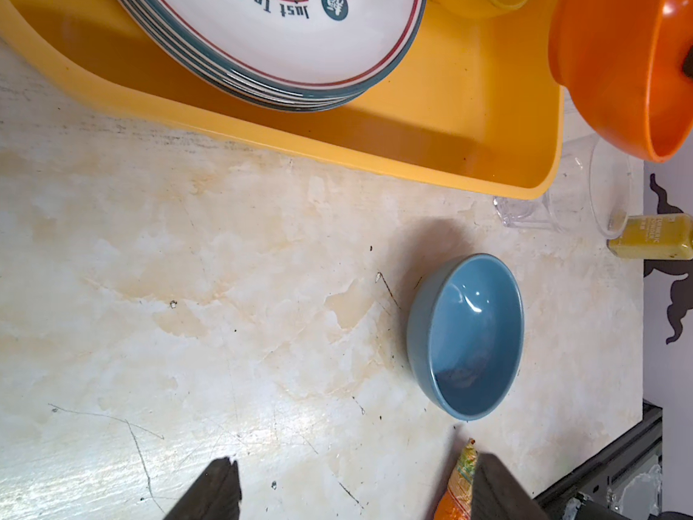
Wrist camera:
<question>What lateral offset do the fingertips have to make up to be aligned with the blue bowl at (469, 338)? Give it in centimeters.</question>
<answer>Should be 10.8 centimeters to the right.</answer>
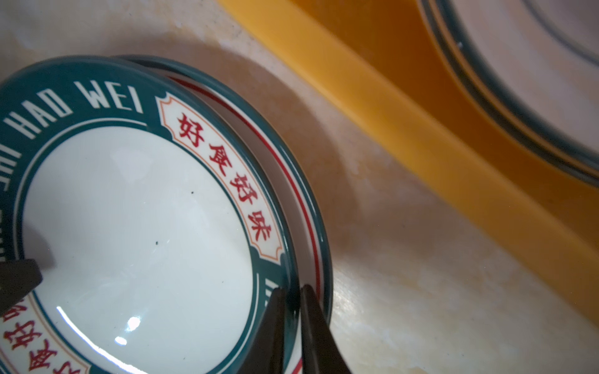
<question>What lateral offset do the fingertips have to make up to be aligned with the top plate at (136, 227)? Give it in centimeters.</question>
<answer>Should be 8.6 centimeters to the left.</answer>
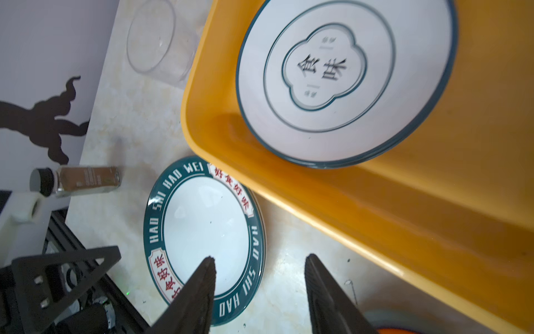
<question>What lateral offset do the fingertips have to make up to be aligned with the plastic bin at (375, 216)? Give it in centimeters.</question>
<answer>Should be 11.3 centimeters to the right.</answer>
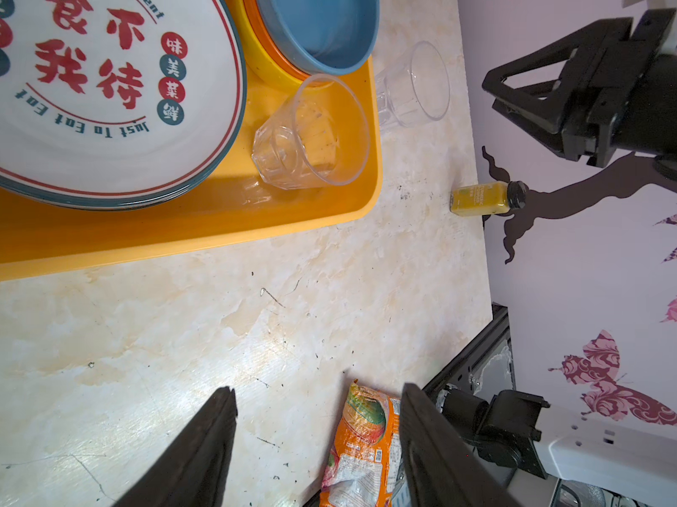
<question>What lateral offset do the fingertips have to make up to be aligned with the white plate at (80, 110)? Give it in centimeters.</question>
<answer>Should be 15.0 centimeters to the left.</answer>
